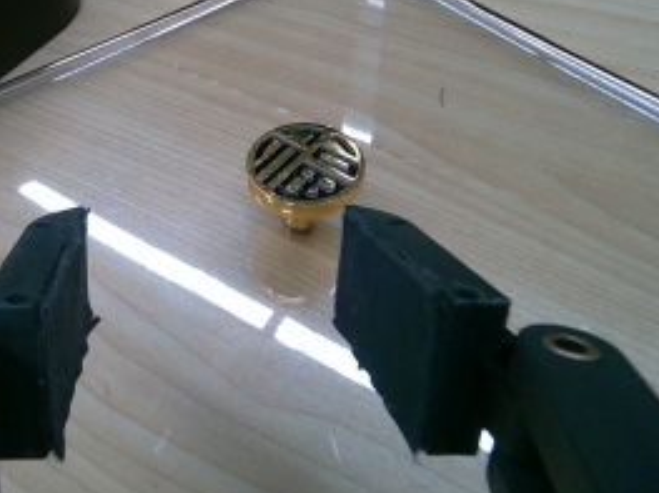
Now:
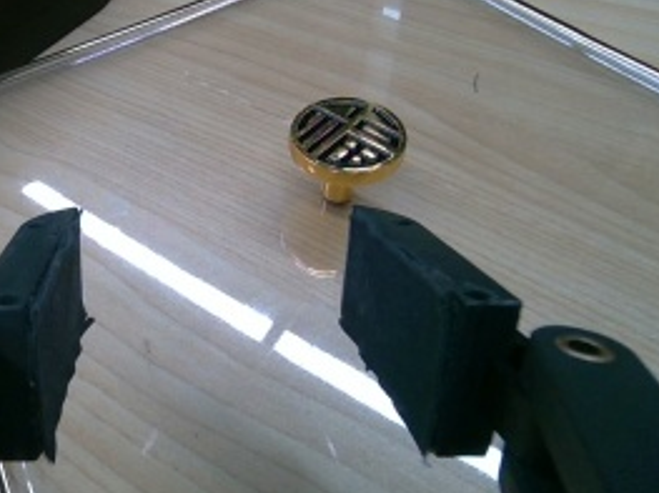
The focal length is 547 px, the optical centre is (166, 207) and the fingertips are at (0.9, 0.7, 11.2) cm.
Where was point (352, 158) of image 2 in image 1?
[308, 190]
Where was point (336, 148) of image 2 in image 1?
[292, 178]
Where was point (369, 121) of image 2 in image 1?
[327, 148]
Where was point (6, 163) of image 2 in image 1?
out of view
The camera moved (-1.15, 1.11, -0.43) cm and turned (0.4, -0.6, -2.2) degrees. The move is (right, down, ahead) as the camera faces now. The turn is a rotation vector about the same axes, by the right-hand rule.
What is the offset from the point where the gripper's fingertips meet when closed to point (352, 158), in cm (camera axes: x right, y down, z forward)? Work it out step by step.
Match in image 1: (308, 190)
Lens distortion: small
With the camera's turn undone = (308, 190) rotated by (-0.4, 0.6, 2.2) degrees = (315, 199)
Parallax in y = 199 - 158 = 41 px
Pixels from centre = 199 - 207 = -8 px
Depth = (focal length * move down - pixels from centre * move ahead) / parallax = (547 * 1.11 - (-8) * (-0.43)) / 41 = (607.17 - 3.44) / 41 = 603.73 / 41 = 14.7 cm
Right of the camera = (x - centre x) * depth / focal length = (352 - 166) * 14.7 / 547 = 5.0 cm
Down from the camera = (y - centre y) * depth / focal length = (158 - 207) * 14.7 / 547 = -1.3 cm
Offset = (right, down, depth) - fingertips = (5.0, -1.3, 14.7) - (0.9, 0.7, 11.2) = (4.1, -2.0, 3.5) cm
If I closed now, would that point be between the fingertips? no
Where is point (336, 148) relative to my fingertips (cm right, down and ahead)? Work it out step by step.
Match in image 1: (292, 178)
Lens distortion: small
With the camera's turn undone = (292, 178) rotated by (-0.4, 0.6, 2.2) degrees = (299, 187)
Parallax in y = 187 - 148 = 39 px
Pixels from centre = 187 - 207 = -20 px
Depth = (focal length * move down - pixels from centre * move ahead) / parallax = (547 * 1.11 - (-20) * (-0.43)) / 39 = (607.17 - 8.6) / 39 = 598.57 / 39 = 15.3 cm
Right of the camera = (x - centre x) * depth / focal length = (336 - 166) * 15.3 / 547 = 4.8 cm
Down from the camera = (y - centre y) * depth / focal length = (148 - 207) * 15.3 / 547 = -1.7 cm
Offset = (right, down, depth) - fingertips = (4.8, -1.7, 15.3) - (0.9, 0.7, 11.2) = (3.9, -2.4, 4.1) cm
If I closed now, would that point be between the fingertips? no
